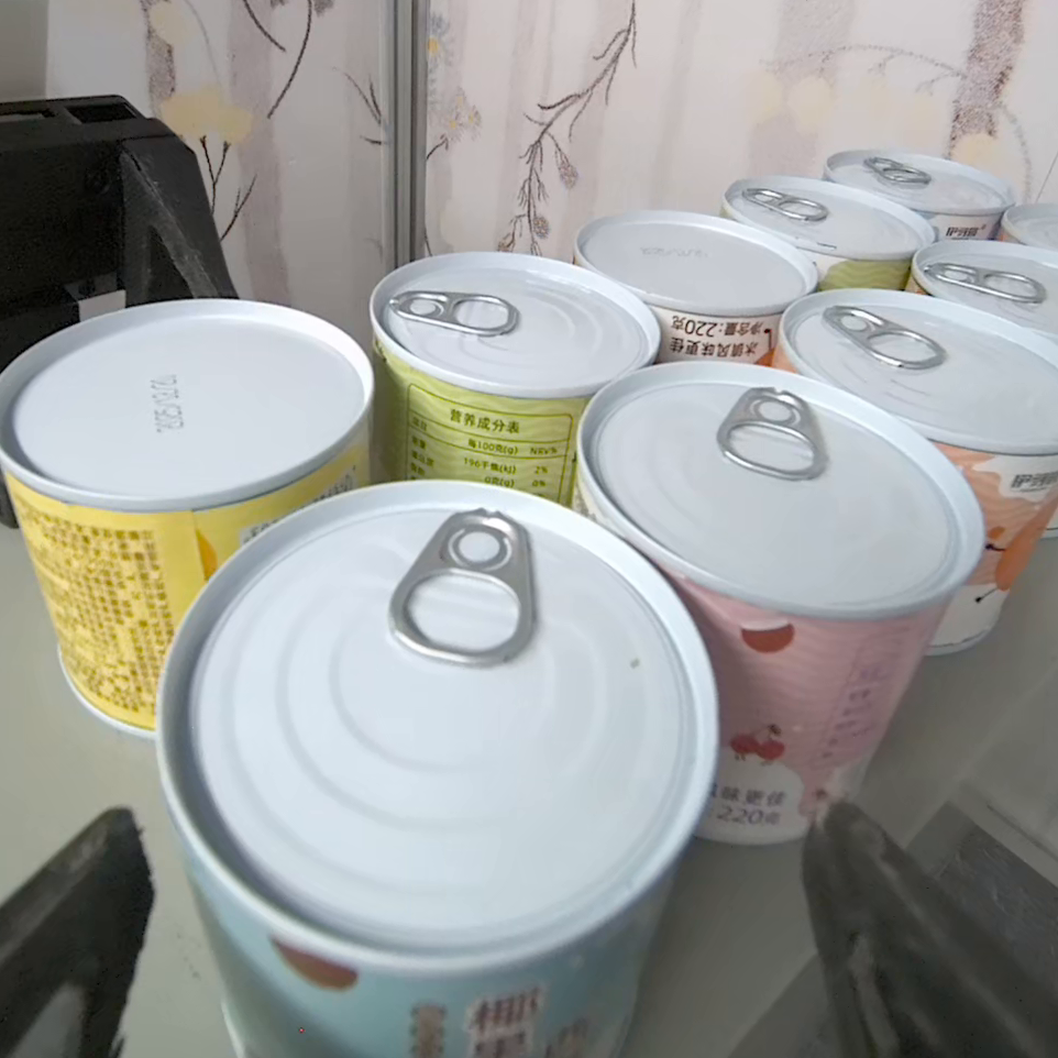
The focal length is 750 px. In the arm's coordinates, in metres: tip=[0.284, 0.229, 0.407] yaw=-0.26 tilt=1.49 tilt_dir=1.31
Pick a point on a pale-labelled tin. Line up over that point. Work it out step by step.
Pale-labelled tin: at (442, 697)
Where the gripper would land: (466, 852)
Error right in the picture: about -0.004 m
Error up in the picture: about 0.014 m
Picture right, in the arm's axes = (cos(yaw), sin(yaw)) = (cos(-0.26), sin(-0.26)) = (0.966, -0.257)
Picture up, in the arm's axes = (-sin(yaw), cos(yaw)) = (0.257, 0.966)
Move = error right * picture right + error up * picture up = -0.004 * (0.966, -0.257) + 0.014 * (0.257, 0.966) = (0.000, 0.015) m
Goal = tip + move = (0.284, 0.229) + (0.000, 0.015) = (0.284, 0.244) m
Distance to move = sqrt(0.000^2 + 0.015^2) = 0.015 m
Lined up to begin with (within 0.02 m)? 0.015 < 0.02, so yes
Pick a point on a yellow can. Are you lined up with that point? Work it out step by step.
Yellow can: at (178, 418)
Where the gripper would land: (466, 852)
Error right in the picture: about -0.057 m
Error up in the picture: about 0.070 m
Picture right, in the arm's axes = (cos(yaw), sin(yaw)) = (cos(-0.26), sin(-0.26)) = (0.966, -0.257)
Picture up, in the arm's axes = (-sin(yaw), cos(yaw)) = (0.257, 0.966)
Move = error right * picture right + error up * picture up = -0.057 * (0.966, -0.257) + 0.070 * (0.257, 0.966) = (-0.037, 0.082) m
Goal = tip + move = (0.284, 0.229) + (-0.037, 0.082) = (0.247, 0.311) m
Distance to move = sqrt((-0.037)^2 + 0.082^2) = 0.090 m
Lined up (within 0.02 m)? 0.090 >= 0.02, so no
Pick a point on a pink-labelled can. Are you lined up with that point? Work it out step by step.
Pink-labelled can: at (802, 515)
Where the gripper would land: (466, 852)
Error right in the picture: about 0.061 m
Error up in the picture: about 0.055 m
Picture right, in the arm's axes = (cos(yaw), sin(yaw)) = (cos(-0.26), sin(-0.26)) = (0.966, -0.257)
Picture up, in the arm's axes = (-sin(yaw), cos(yaw)) = (0.257, 0.966)
Move = error right * picture right + error up * picture up = 0.061 * (0.966, -0.257) + 0.055 * (0.257, 0.966) = (0.073, 0.037) m
Goal = tip + move = (0.284, 0.229) + (0.073, 0.037) = (0.357, 0.266) m
Distance to move = sqrt(0.073^2 + 0.037^2) = 0.082 m
Lined up (within 0.02 m)? 0.082 >= 0.02, so no
